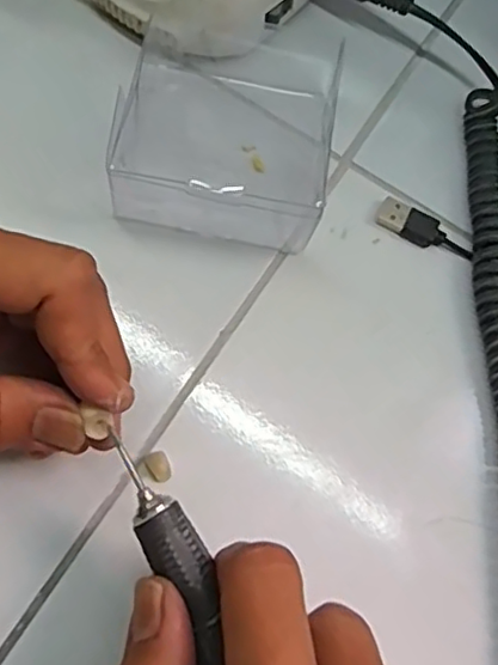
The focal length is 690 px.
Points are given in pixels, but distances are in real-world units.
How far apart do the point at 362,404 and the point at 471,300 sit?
6.4 cm

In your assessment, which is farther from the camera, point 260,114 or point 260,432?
point 260,114

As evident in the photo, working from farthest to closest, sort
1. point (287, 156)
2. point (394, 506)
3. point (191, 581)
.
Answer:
point (287, 156) → point (394, 506) → point (191, 581)

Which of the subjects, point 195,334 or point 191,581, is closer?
point 191,581

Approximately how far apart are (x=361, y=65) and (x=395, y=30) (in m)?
0.030

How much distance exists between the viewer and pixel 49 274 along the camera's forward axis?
0.652 ft

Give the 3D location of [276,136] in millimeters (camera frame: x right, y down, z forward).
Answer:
(13, -90, 308)

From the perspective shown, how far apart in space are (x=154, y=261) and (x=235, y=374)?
0.057 metres

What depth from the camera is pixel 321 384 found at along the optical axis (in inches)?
11.27

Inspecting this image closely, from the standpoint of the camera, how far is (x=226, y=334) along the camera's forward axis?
11.16 inches

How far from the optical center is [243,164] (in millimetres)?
302

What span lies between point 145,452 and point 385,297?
0.383 feet

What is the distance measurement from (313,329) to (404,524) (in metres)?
0.079

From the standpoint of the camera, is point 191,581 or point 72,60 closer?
point 191,581

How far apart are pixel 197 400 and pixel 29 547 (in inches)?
3.09

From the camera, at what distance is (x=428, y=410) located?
0.283 metres

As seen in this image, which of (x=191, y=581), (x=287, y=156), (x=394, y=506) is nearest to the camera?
(x=191, y=581)

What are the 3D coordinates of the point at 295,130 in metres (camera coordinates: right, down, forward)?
(0.022, -0.093, 0.311)

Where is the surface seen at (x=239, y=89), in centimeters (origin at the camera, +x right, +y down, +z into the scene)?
(-0.4, -11.3, 30.9)

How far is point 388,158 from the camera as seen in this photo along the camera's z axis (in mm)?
310

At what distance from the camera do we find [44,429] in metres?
0.224

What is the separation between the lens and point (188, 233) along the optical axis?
291 mm

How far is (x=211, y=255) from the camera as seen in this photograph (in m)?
0.290
